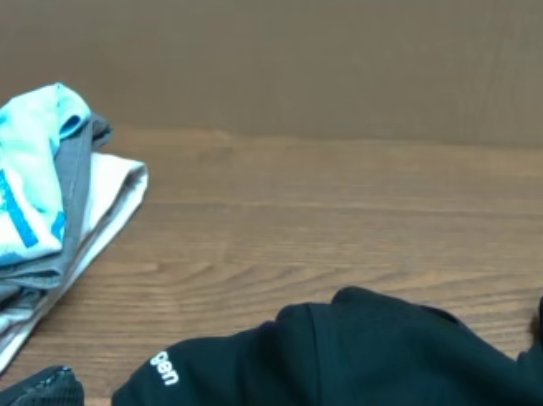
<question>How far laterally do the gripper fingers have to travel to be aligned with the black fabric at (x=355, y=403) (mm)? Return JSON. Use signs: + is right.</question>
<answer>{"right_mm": 7}</answer>
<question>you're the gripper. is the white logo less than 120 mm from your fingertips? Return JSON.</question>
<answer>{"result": false}</answer>
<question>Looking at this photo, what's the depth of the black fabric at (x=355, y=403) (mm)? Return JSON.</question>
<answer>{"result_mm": 217}</answer>
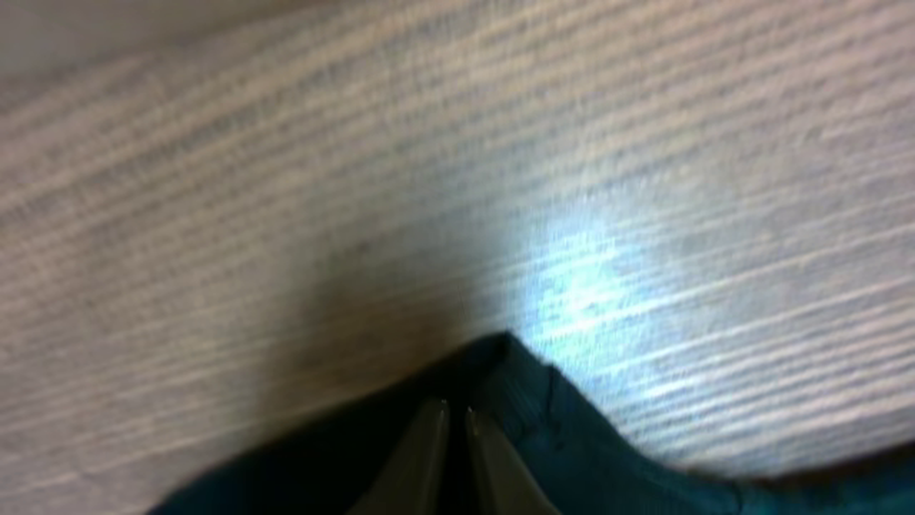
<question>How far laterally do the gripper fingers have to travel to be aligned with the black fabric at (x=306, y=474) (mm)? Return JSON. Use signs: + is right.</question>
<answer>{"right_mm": -42}</answer>
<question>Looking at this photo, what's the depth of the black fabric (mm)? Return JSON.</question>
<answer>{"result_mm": 128}</answer>
